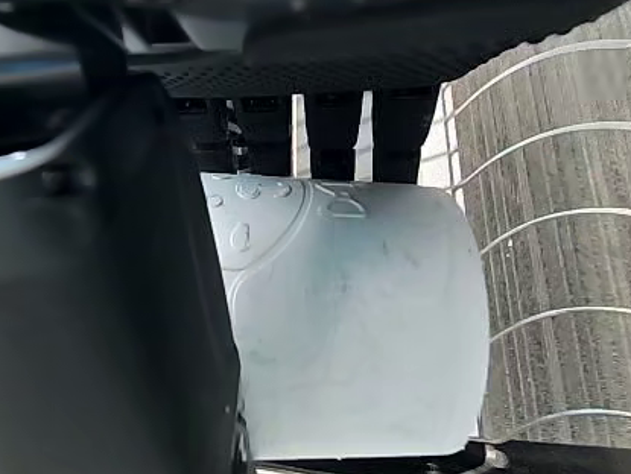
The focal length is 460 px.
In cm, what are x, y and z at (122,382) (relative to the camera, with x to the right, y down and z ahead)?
(-2.2, 1.6, 5.1)

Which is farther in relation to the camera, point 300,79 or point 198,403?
point 300,79

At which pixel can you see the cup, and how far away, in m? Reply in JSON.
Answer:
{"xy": [362, 313], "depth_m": 0.095}

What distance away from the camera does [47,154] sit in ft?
0.137

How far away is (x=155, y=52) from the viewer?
0.068 meters

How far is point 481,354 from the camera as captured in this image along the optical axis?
0.324 feet

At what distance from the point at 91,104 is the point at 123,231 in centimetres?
1.4

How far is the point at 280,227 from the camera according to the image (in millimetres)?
97

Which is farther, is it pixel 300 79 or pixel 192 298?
pixel 300 79

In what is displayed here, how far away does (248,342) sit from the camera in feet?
0.298

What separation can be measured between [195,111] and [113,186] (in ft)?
0.201

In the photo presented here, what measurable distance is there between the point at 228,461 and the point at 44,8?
0.065m

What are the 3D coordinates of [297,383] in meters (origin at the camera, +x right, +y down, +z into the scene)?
(-0.004, 0.029, 0.091)

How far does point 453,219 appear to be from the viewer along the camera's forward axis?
0.353 ft

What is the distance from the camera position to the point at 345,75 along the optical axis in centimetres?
8.1

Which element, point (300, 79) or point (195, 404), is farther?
point (300, 79)

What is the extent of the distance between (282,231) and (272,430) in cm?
4.0

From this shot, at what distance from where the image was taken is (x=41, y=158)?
0.041m
